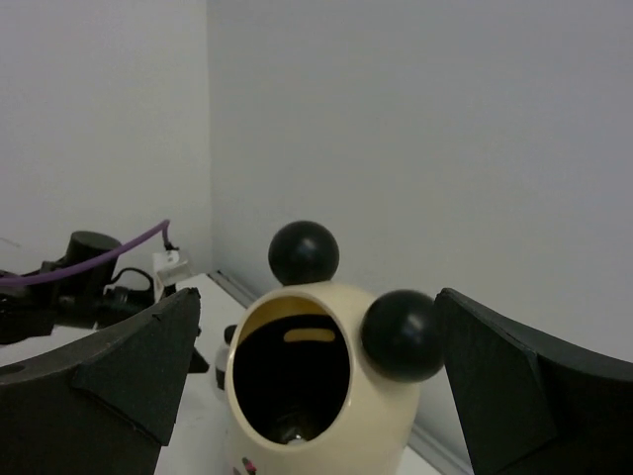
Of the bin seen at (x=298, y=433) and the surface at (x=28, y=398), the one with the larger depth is the bin seen at (x=298, y=433).
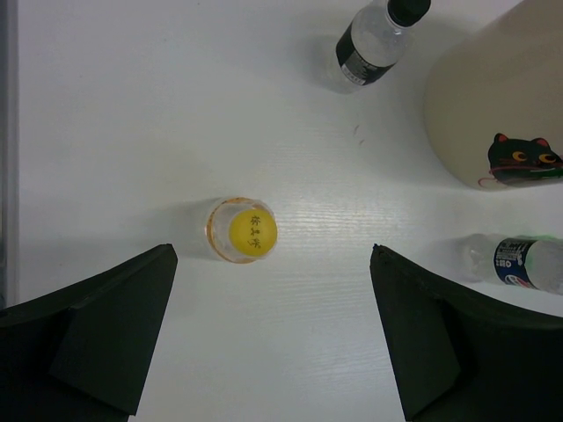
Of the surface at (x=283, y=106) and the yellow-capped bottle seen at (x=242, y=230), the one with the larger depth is the surface at (x=283, y=106).
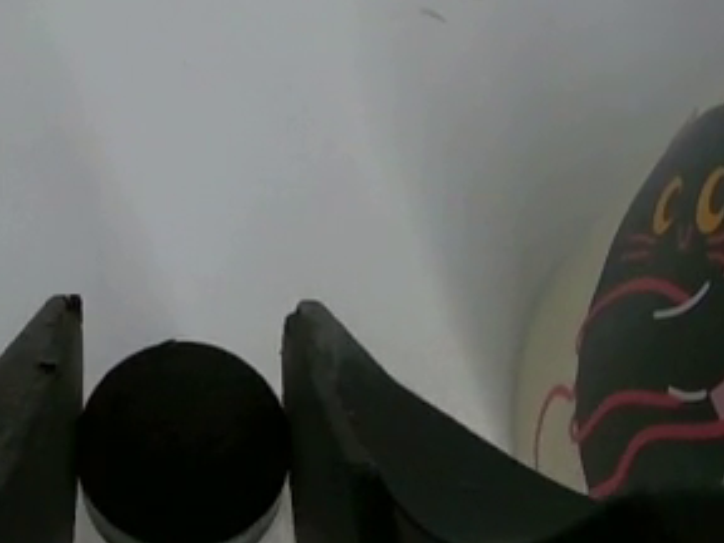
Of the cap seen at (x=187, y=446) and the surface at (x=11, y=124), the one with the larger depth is the surface at (x=11, y=124).
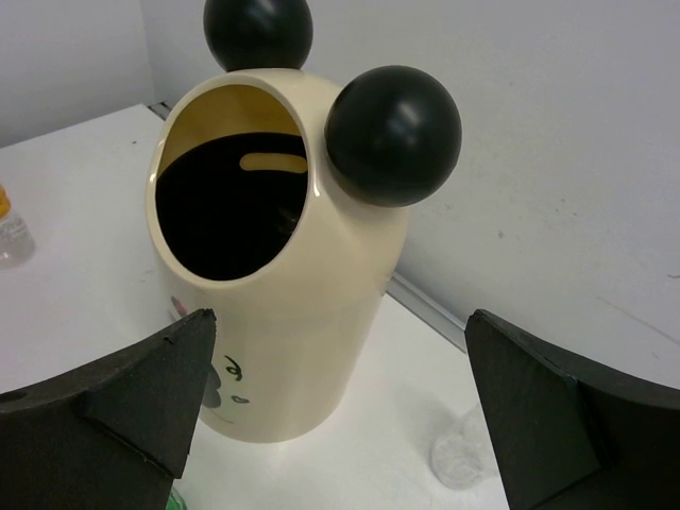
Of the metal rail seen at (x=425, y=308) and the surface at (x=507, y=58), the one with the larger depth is the metal rail seen at (x=425, y=308).
